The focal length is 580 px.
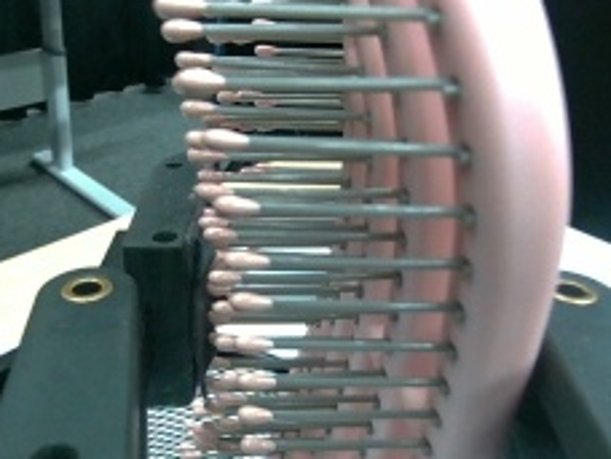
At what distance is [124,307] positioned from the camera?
2.74 inches

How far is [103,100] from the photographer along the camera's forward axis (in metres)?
2.31

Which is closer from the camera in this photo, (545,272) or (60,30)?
(545,272)

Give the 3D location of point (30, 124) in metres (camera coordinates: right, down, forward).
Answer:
(-0.995, -0.379, 2.022)

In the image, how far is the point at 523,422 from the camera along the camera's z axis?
7.3cm

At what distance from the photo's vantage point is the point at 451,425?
0.07 metres

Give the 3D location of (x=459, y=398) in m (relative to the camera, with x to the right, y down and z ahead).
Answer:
(0.018, 0.020, 0.070)

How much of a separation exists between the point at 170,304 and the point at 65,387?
26 millimetres

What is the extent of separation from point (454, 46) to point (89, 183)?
1734 millimetres

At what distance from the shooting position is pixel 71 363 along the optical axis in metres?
0.06

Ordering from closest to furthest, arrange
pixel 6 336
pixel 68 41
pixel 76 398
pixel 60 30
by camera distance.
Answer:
pixel 76 398, pixel 6 336, pixel 60 30, pixel 68 41

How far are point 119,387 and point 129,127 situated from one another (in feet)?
7.13

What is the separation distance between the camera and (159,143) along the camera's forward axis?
6.649 ft

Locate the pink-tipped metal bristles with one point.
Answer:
[320, 264]

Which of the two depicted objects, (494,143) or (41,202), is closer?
(494,143)

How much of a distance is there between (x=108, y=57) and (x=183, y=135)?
1.468ft

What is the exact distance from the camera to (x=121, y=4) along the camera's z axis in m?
2.11

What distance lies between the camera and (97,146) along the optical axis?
1933mm
